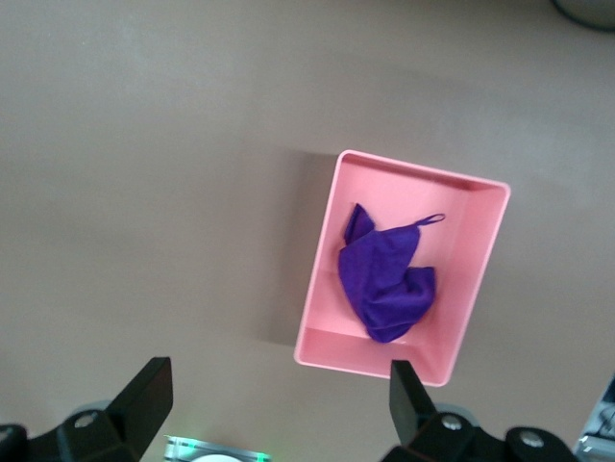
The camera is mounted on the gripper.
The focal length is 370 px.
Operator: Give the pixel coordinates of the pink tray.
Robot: x=471, y=290
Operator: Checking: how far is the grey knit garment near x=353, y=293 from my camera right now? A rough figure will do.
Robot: no grey knit garment in view
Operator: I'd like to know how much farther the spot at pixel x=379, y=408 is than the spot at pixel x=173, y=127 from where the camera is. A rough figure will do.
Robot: 13 centimetres
